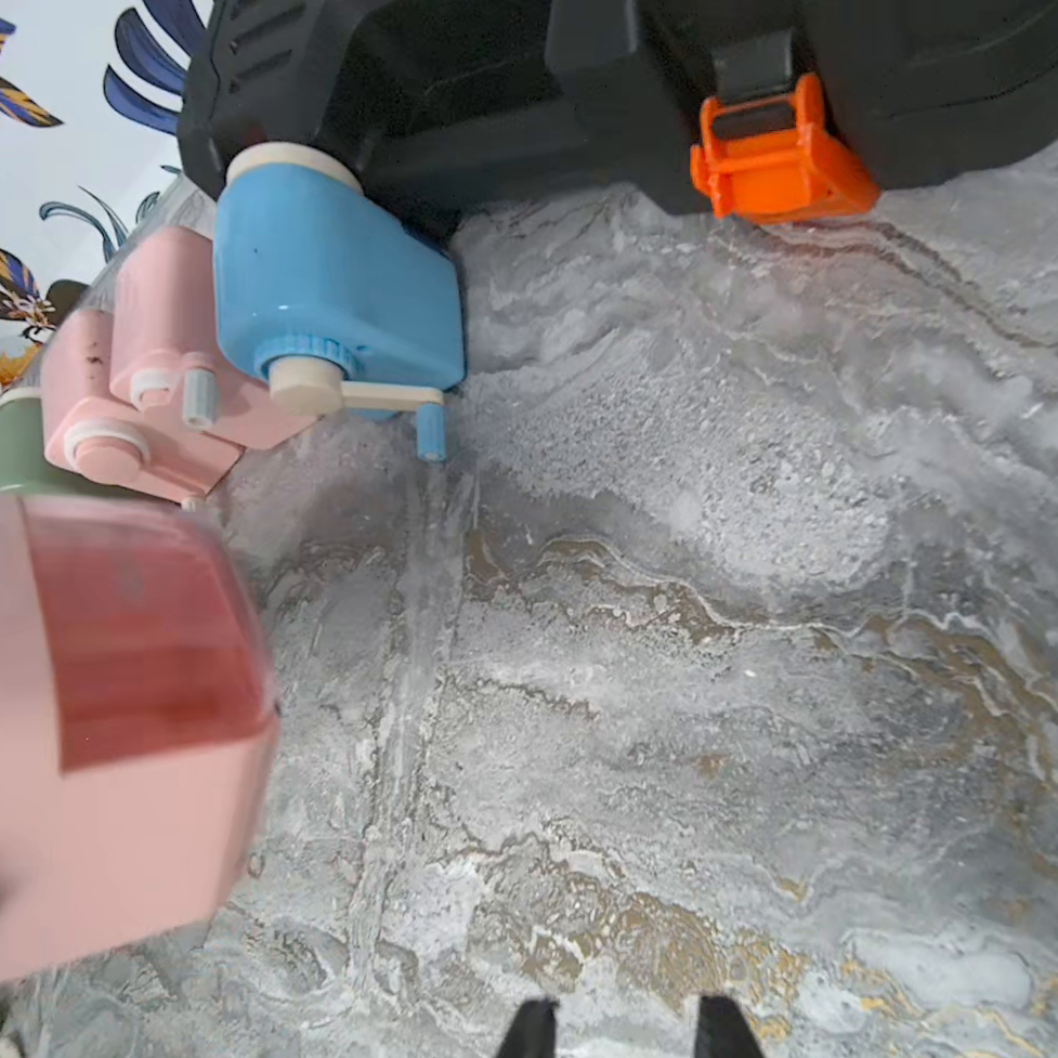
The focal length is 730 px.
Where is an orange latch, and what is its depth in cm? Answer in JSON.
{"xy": [789, 173], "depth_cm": 19.0}
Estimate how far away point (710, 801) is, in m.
0.213
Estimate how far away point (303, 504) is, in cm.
36.1
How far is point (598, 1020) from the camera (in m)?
0.222
